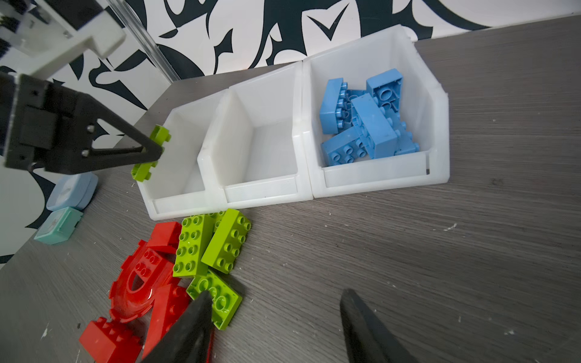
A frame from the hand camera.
After a quarter turn clockwise of the image, which of the lime green lego at [222, 251] or the blue brick at [333, 106] lies closer to the left edge?
Answer:
The lime green lego
If the photo is cropped starting at the lower edge, would the lime brick at [196, 226] be removed before the blue brick at [333, 106]?
Answer:
Yes
To carry something from the lime green lego at [222, 251] over to the blue brick at [333, 106], which direction in the camera image does the arm travel, right or left?
Answer:
Right
If the camera were centred on the blue brick at [333, 106] and should pan to centre the lime brick at [196, 226], which pan direction would be an error, right or left?
Answer:
Right
